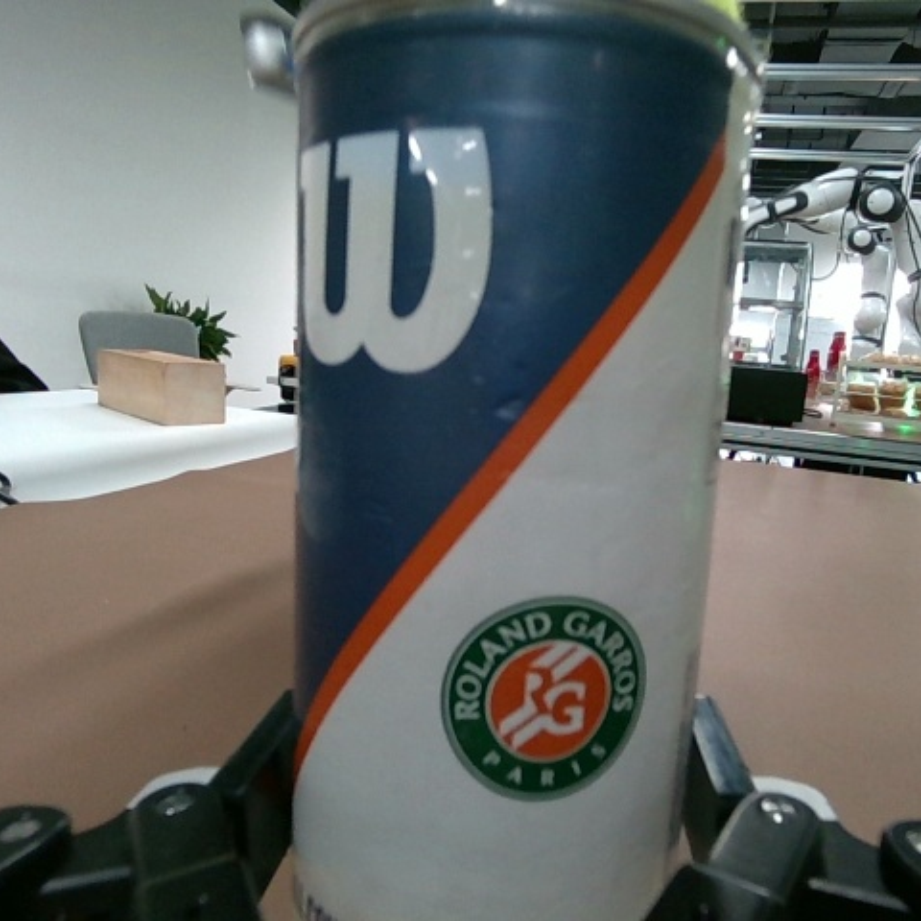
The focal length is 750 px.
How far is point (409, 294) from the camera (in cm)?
9.3
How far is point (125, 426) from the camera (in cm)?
102.7
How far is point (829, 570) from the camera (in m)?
0.594
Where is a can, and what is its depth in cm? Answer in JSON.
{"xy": [524, 164], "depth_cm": 8.8}
